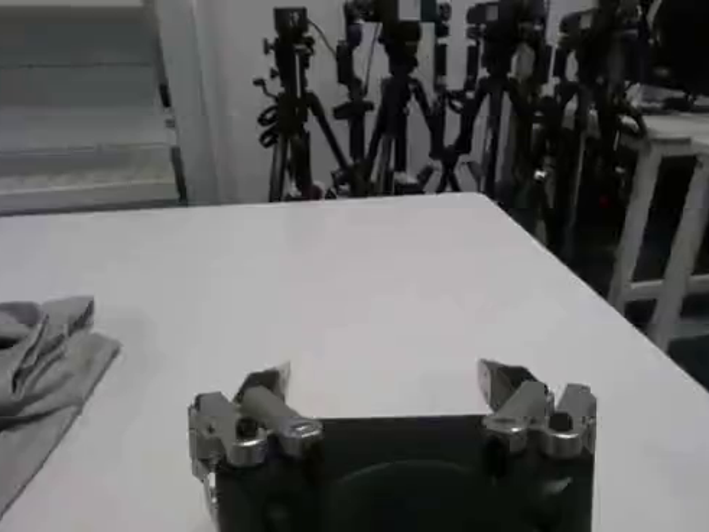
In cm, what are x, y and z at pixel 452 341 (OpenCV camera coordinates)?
(7.7, 5.9, 36.9)

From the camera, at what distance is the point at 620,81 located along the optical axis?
1.234 meters

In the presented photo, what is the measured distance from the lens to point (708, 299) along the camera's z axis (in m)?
1.497

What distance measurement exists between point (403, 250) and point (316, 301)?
0.455 feet

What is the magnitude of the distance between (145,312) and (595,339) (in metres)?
0.378

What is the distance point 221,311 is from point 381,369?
0.162 meters

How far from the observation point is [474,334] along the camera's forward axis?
1.233 feet

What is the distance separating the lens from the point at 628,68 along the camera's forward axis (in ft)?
4.113

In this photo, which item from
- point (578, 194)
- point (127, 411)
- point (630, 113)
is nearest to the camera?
point (127, 411)

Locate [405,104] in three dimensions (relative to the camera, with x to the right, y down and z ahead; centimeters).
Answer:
(12.8, -40.5, 120.7)

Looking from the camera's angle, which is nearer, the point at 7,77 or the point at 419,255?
the point at 419,255

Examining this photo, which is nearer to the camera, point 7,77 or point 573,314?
point 573,314

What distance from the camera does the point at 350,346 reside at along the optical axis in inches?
14.55

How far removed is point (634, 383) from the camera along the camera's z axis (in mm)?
315

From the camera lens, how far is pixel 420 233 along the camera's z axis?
1.879ft

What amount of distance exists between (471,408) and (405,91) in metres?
1.023

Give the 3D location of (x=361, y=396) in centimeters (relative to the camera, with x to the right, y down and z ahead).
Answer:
(0.5, 8.7, 31.7)

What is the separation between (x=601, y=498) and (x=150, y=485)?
0.779 ft

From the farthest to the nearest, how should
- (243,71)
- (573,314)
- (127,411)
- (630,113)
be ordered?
(243,71) → (630,113) → (573,314) → (127,411)

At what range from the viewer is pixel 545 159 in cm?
128.6

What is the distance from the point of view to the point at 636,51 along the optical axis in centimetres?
122.6

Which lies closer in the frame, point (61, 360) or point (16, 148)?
point (61, 360)

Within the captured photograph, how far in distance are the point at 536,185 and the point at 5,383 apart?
1.147m
